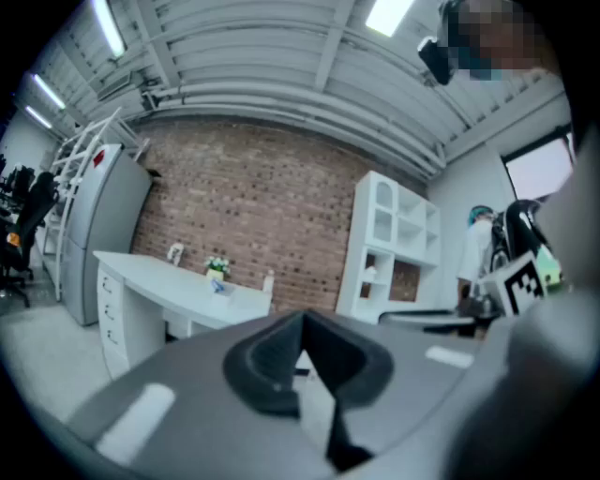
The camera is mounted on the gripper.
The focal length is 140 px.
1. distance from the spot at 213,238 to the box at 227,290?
24.4 inches
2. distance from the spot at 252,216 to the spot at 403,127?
75.9 inches
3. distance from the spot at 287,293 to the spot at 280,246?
15.9 inches
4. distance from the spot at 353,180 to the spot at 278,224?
36.7 inches
